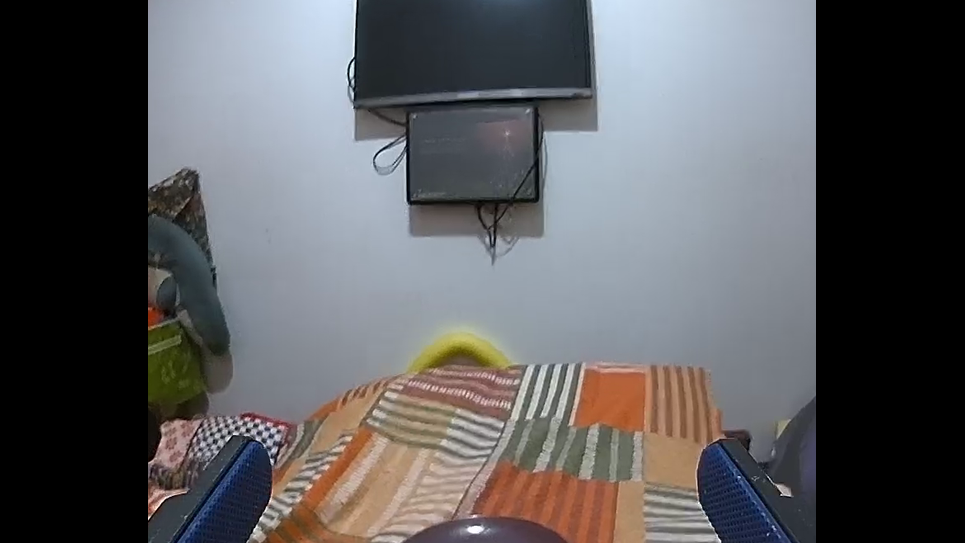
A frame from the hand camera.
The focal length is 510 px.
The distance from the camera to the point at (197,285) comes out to 1.57 metres.
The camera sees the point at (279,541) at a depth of 0.47 metres.
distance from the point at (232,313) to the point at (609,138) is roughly 1.43 metres
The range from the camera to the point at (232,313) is 1.71 metres.
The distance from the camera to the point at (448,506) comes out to 0.56 metres.
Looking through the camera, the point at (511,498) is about 0.58 metres away.
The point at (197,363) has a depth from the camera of 1.66 metres.
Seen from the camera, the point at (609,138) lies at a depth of 1.49 metres.
